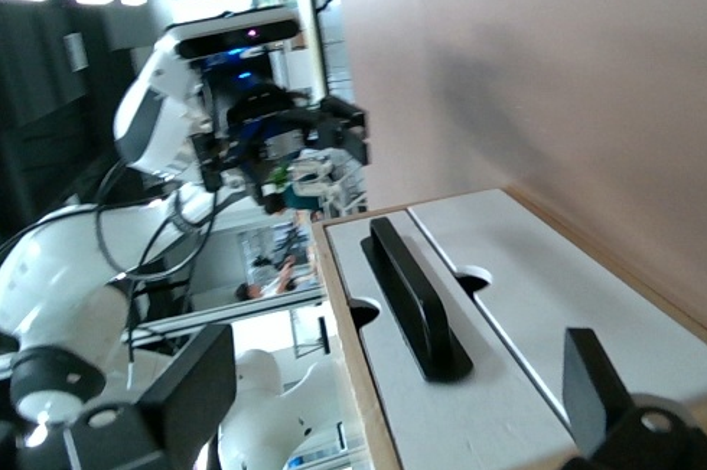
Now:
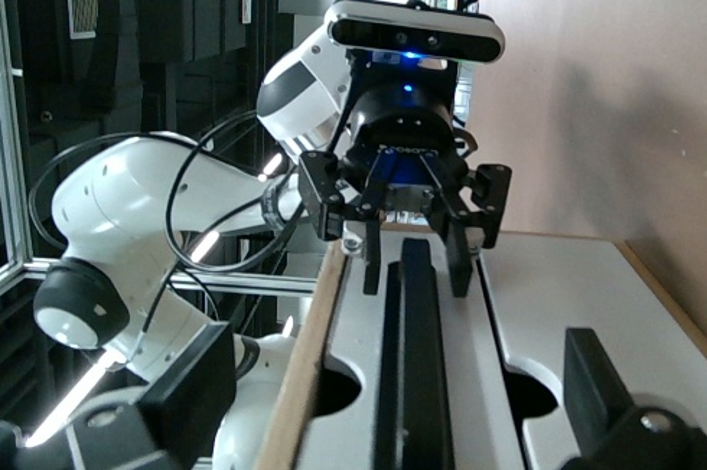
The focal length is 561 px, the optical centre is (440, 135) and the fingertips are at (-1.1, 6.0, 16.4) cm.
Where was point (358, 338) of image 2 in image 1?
[364, 285]
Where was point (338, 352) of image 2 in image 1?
[355, 295]
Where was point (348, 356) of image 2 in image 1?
[362, 296]
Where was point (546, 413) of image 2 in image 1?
[484, 286]
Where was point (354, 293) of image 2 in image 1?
[348, 265]
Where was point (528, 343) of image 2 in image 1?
[466, 255]
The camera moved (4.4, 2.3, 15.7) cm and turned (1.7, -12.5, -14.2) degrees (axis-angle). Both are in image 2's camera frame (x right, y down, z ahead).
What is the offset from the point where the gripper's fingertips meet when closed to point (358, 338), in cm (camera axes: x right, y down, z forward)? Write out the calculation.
Match in image 1: (364, 285)
Lens distortion: small
Without the rotation = (364, 285) rotated by (-1.7, 12.5, 14.2) degrees = (449, 293)
Disparity in x = 449 − 358 = 91 px
Pixels from centre = 449 − 440 = 9 px
Depth = (focal length × move right − pixels from centre × move ahead) / disparity = (561 × 4.4 − 9 × 15.7) / 91 = (2468.4 − 141.3) / 91 = 2327.1 / 91 = 25.6 cm
Right of the camera = (x − centre x) × depth / focal length = (358 − 440) × 25.6 / 561 = -3.7 cm
Down from the camera = (y − centre y) × depth / focal length = (338 − 135) × 25.6 / 561 = 9.3 cm
From the fingertips = (right, down, depth) − fingertips = (-3.7, 9.3, 25.6) − (-1.1, 6.0, 16.4) = (-2.6, 3.3, 9.2) cm
Between the fingers? no
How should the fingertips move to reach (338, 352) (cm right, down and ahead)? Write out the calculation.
Match in image 1: (355, 295)
Lens distortion: small
Without the rotation = (355, 295) rotated by (-1.7, 12.5, 14.2) degrees = (438, 300)
Disparity in x = 438 − 338 = 100 px
Pixels from centre = 438 − 440 = -2 px
Depth = (focal length × move right − pixels from centre × move ahead) / disparity = (561 × 4.4 − (-2) × 15.7) / 100 = (2468.4 − (-31.4)) / 100 = 2499.8 / 100 = 25.0 cm
Right of the camera = (x − centre x) × depth / focal length = (338 − 440) × 25.0 / 561 = -4.5 cm
Down from the camera = (y − centre y) × depth / focal length = (352 − 135) × 25.0 / 561 = 9.7 cm
From the fingertips = (right, down, depth) − fingertips = (-4.5, 9.7, 25.0) − (-1.1, 6.0, 16.4) = (-3.4, 3.7, 8.6) cm
Between the fingers? no
